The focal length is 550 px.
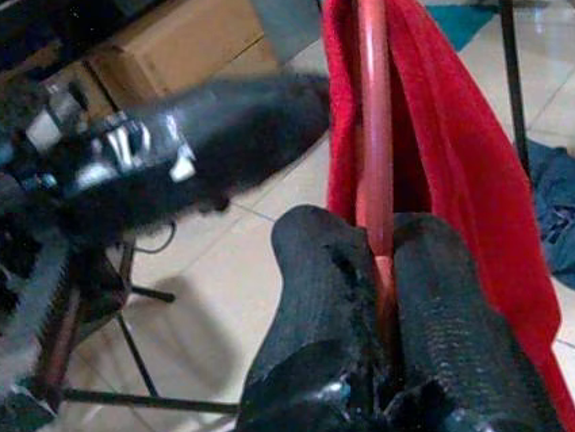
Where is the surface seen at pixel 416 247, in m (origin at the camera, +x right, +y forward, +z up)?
(0.019, 0.082, -0.005)

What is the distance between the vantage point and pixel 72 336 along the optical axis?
14.3cm

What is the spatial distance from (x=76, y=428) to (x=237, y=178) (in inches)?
52.93

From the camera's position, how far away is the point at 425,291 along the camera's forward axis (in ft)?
0.233

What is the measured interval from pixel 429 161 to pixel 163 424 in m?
1.221

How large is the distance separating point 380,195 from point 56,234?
10.3cm

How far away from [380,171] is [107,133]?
96 mm

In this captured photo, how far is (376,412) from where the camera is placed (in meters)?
0.063

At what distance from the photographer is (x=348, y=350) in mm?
63

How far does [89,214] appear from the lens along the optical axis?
6.19 inches

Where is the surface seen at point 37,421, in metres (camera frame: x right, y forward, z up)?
(-0.053, 0.123, -0.044)

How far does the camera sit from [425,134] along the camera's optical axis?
11.2 cm

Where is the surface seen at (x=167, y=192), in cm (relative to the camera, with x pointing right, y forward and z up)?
(-3.4, 15.7, 0.7)

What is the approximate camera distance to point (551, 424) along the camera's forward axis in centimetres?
6.1

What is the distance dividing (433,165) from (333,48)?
0.034 meters

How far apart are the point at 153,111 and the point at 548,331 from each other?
157mm

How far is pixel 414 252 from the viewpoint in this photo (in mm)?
81

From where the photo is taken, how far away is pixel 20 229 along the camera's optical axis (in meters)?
0.153

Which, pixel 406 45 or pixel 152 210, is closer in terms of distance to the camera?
pixel 406 45
